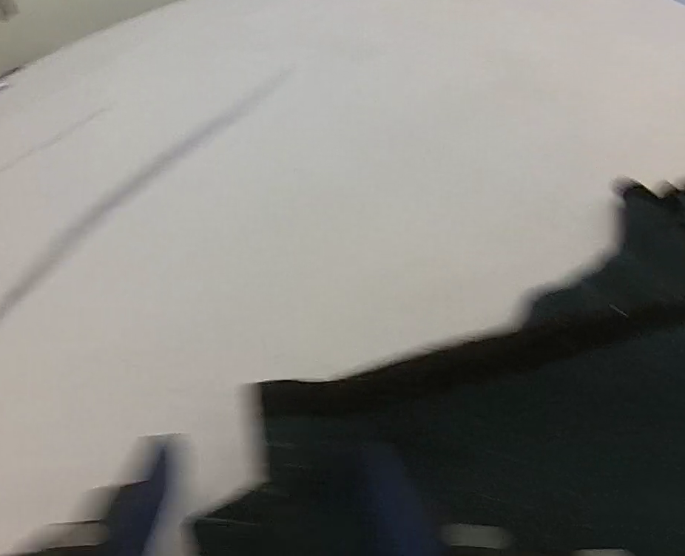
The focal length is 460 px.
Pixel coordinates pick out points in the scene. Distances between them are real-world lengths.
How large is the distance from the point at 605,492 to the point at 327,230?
6.31 inches

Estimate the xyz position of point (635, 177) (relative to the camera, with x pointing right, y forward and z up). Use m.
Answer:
(0.168, 0.217, 0.061)

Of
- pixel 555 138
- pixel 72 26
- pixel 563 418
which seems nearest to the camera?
pixel 563 418

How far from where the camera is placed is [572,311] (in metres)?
0.162

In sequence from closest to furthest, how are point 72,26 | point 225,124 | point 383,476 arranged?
1. point 383,476
2. point 225,124
3. point 72,26

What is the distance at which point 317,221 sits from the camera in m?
0.221

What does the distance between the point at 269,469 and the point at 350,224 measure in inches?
4.74

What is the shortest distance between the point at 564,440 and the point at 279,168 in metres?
0.206

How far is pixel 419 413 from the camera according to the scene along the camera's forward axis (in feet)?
0.469

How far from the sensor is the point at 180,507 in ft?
0.428

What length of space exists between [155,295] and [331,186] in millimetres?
106

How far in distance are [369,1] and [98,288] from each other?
53.1cm

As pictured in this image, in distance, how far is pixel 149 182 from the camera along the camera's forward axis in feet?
0.911

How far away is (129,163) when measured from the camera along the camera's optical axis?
0.304m

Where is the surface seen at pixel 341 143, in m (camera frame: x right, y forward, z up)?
(0.001, 0.270, 0.082)

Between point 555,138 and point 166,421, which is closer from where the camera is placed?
point 166,421

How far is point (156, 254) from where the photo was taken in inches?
8.77

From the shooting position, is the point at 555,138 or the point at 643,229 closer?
the point at 643,229

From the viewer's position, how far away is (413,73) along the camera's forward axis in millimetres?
335

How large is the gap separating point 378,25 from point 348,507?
18.68 inches

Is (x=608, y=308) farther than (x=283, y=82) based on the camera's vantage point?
No

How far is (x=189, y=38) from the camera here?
0.564 metres

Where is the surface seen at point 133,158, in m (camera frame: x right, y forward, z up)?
(-0.152, 0.309, 0.094)
